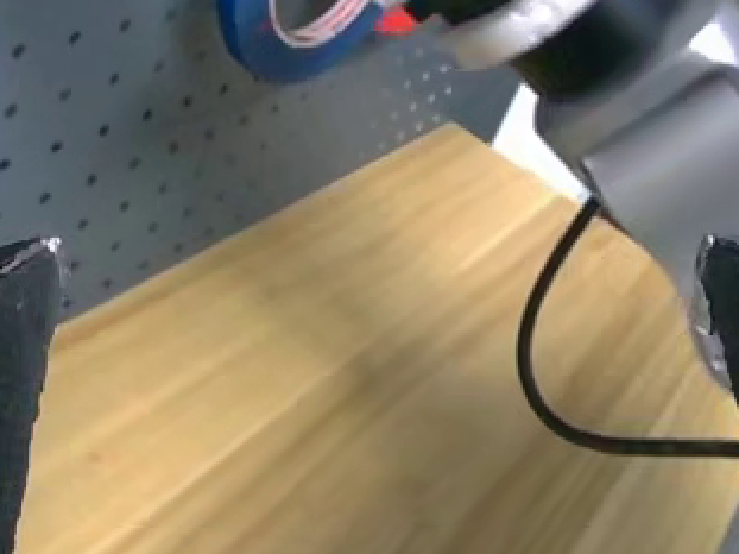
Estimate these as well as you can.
The camera is separated from the spot at (604, 155) by 24 cm.
The spot at (260, 433) sits 40 cm from the camera.
The depth of the spot at (291, 203) is 52 cm.
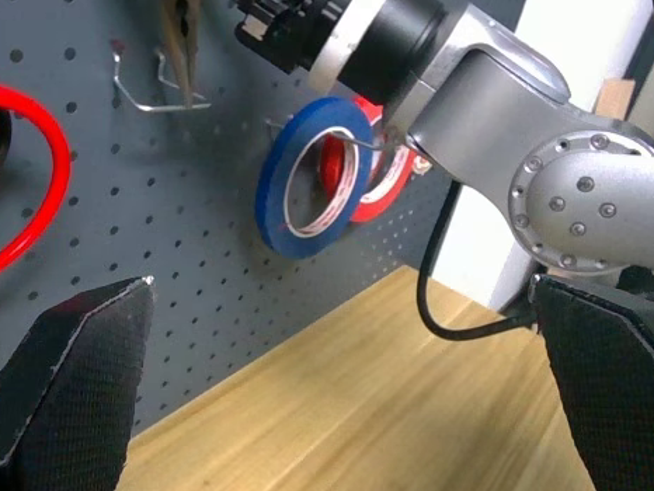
The camera is separated from the spot at (416, 417) by 45 cm.
The spot at (257, 216) sits 38 cm from the camera.
The depth of the spot at (2, 104) is 18 cm.
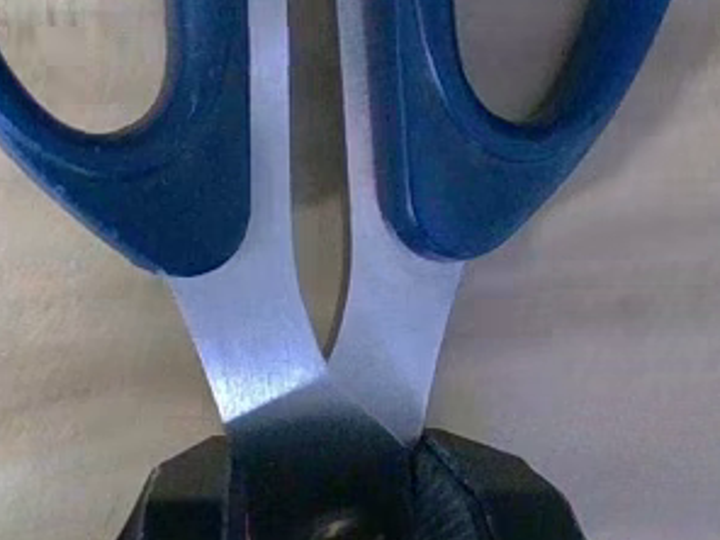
The camera is separated from the spot at (431, 504) by 9 cm.
The spot at (35, 516) sits 10 cm from the camera.
The depth of the spot at (405, 322) is 9 cm.
